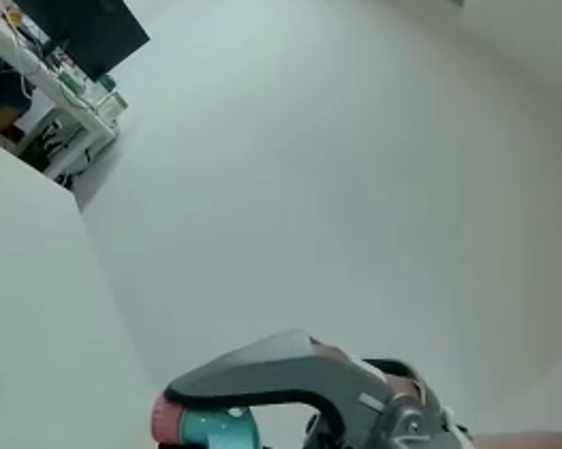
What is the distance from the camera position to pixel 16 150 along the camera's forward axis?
5.459ft

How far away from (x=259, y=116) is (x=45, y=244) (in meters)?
1.24

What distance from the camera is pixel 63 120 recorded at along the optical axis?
1.67 metres

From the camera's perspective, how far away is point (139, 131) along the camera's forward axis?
67.01 inches

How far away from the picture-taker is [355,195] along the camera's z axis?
49.38 inches

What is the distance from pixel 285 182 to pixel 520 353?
1063 mm

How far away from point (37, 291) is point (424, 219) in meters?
1.17

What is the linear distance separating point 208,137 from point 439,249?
3.652 feet

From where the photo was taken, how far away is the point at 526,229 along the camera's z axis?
1.07 meters

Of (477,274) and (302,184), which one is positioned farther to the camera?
(302,184)

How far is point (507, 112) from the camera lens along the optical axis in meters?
1.29

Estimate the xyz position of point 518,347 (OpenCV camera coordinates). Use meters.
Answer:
(0.804, 0.360, 0.907)

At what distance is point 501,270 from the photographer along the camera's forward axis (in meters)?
1.03

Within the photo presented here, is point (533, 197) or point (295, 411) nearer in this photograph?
point (295, 411)

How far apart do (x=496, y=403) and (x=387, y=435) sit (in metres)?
1.07

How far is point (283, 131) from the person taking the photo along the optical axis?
1.46 metres

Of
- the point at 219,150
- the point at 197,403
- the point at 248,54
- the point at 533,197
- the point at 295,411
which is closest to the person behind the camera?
the point at 197,403

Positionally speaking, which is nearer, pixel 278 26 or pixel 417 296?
pixel 417 296

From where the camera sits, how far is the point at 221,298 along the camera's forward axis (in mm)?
1188

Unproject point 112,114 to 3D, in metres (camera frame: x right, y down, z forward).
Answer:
(-0.845, -0.604, 1.567)

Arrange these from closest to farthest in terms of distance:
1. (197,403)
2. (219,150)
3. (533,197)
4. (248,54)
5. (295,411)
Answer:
(197,403) → (295,411) → (533,197) → (219,150) → (248,54)

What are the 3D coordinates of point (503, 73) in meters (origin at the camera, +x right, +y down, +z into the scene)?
(1.028, -0.750, 1.386)

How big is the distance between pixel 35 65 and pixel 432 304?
180.4 centimetres
